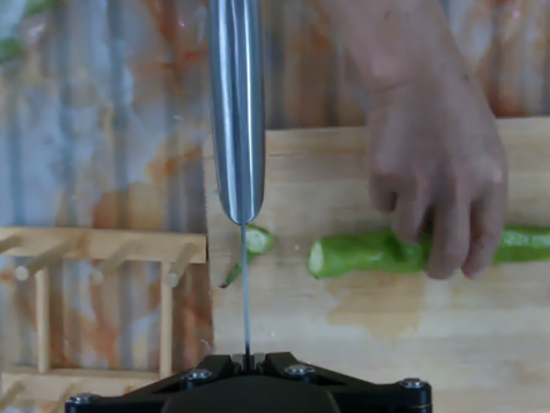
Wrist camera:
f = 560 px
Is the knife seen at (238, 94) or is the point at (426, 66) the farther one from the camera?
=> The point at (426, 66).
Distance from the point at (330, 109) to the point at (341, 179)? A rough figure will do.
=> Approx. 5 centimeters.
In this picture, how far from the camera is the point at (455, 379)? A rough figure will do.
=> Approx. 44 centimeters.
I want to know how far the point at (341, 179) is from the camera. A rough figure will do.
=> Approx. 42 centimeters.
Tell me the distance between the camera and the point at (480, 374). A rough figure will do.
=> Approx. 44 centimeters.
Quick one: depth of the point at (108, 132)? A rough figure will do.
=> Approx. 43 centimeters.
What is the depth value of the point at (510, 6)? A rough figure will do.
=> Approx. 42 centimeters.
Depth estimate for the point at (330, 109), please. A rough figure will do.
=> Approx. 43 centimeters.
